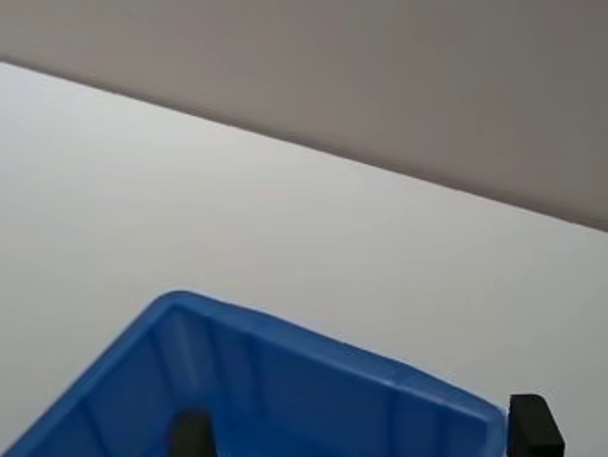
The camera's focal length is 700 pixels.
If I'm looking through this camera, how far away is point 503,34?
Answer:
Point 503,34 lies at roughly 0.445 meters from the camera.
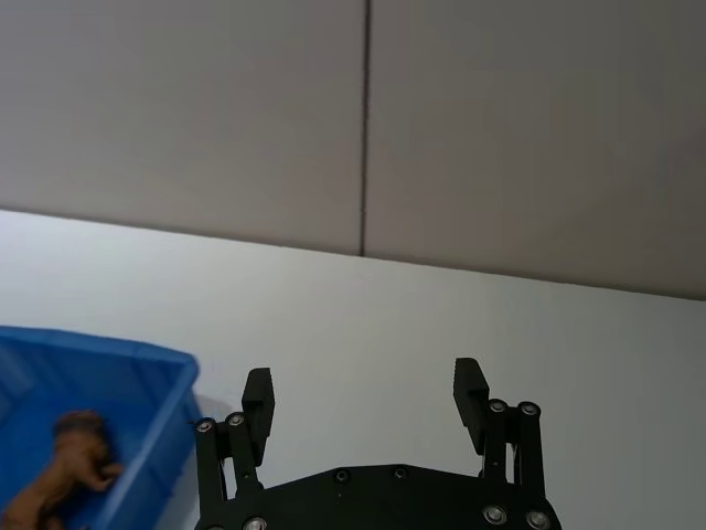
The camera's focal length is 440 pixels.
If I'm looking through this camera, how far away is point 591,38?
Answer:
Point 591,38 lies at roughly 0.342 meters from the camera.
